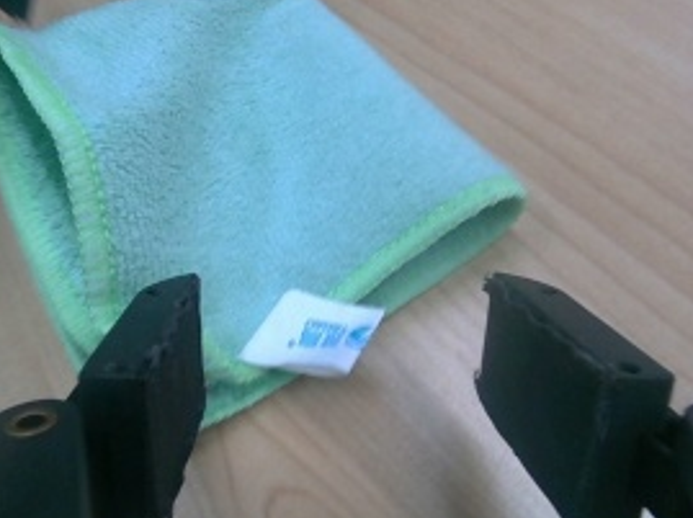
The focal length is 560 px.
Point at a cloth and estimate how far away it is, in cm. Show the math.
Location: (217, 148)
Edges: (32, 267), (367, 44)
Span in pixels = √((367 − 32)² + (267 − 44)²) = 402 px
Physical span ≈ 11.9 cm
Distance from the camera = focal length × physical span / span in pixels = 560 × 11.9 / 402 = 16.6 cm
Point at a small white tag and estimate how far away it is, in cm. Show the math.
Location: (310, 341)
Edges: (303, 372), (319, 297)
Span in pixels = √((319 − 303)² + (372 − 297)²) = 77 px
Physical span ≈ 1.9 cm
Distance from the camera = focal length × physical span / span in pixels = 560 × 1.9 / 77 = 13.8 cm
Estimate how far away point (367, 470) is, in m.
0.135
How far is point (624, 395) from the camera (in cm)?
6.8
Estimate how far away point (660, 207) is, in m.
0.152
